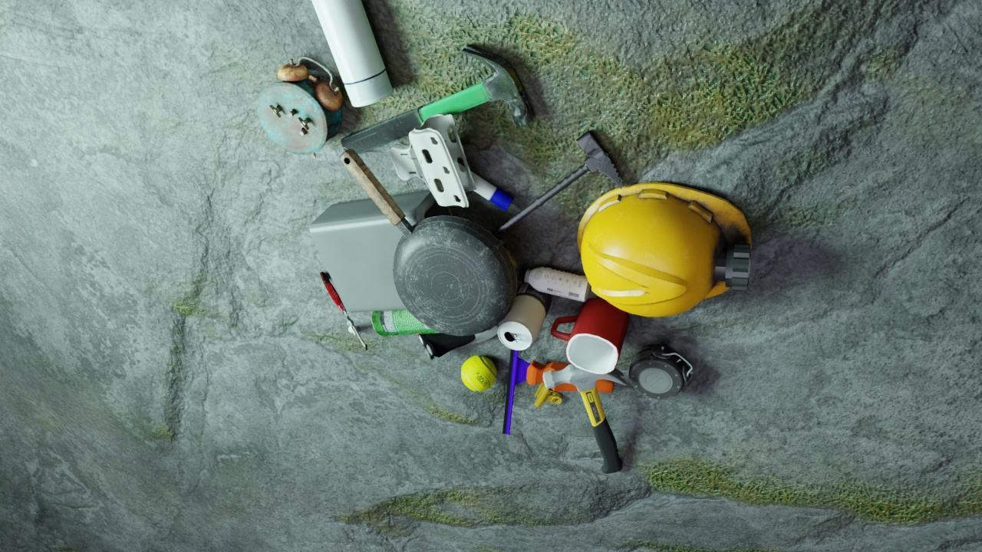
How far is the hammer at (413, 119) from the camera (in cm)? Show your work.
Opposite edges: (341, 142), (532, 111)
Real size across the line of sight ≈ 29.0 cm
Apparent size = √((532 - 341)² + (142 - 111)²) = 193 px
Focal length ≈ 700 px
Distance = focal length · real size / apparent size = 700 · 29.0 / 193 = 105.2 cm
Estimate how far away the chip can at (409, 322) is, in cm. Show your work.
Opposite edges: (377, 334), (437, 331)
Real size across the line of sight ≈ 10.6 cm
Apparent size = √((437 - 377)² + (334 - 331)²) = 60 px
Distance = focal length · real size / apparent size = 700 · 10.6 / 60 = 123.7 cm
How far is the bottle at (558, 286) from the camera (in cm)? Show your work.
Opposite edges: (524, 275), (591, 292)
Real size across the line of sight ≈ 11.2 cm
Apparent size = √((591 - 524)² + (292 - 275)²) = 69 px
Distance = focal length · real size / apparent size = 700 · 11.2 / 69 = 113.6 cm
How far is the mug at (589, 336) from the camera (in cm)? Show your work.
Opposite edges: (550, 330), (627, 330)
Real size across the line of sight ≈ 12.3 cm
Apparent size = 627 - 550 = 77 px
Distance = focal length · real size / apparent size = 700 · 12.3 / 77 = 111.8 cm
